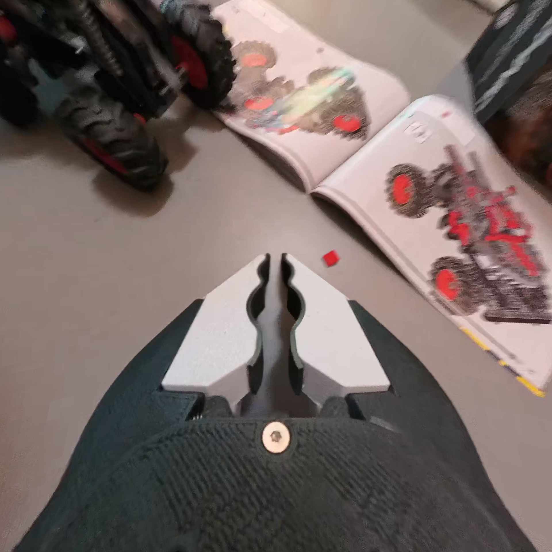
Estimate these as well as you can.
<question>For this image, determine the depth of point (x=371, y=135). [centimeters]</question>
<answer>18.3 cm from the camera.</answer>
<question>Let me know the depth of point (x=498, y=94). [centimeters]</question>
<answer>Around 17.4 cm.</answer>
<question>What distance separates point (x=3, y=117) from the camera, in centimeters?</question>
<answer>16.7 cm or so.</answer>
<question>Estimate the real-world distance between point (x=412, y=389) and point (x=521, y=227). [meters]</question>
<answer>It comes to 0.189 m.</answer>
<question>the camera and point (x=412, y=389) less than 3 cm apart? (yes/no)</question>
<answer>no</answer>
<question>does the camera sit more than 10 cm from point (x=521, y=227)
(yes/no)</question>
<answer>yes</answer>
